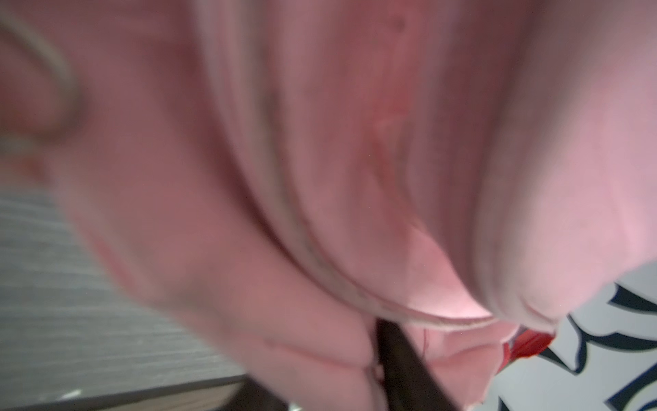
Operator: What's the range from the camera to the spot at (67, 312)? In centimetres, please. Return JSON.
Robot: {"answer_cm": 8.0}
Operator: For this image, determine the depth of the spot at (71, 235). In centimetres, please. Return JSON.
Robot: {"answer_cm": 7.0}
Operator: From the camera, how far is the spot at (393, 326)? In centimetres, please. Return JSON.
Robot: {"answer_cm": 8.1}
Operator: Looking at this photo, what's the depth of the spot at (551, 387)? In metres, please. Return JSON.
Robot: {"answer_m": 0.503}
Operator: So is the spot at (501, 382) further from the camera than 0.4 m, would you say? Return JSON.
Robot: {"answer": true}
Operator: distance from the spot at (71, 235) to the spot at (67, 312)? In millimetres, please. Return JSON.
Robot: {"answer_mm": 31}
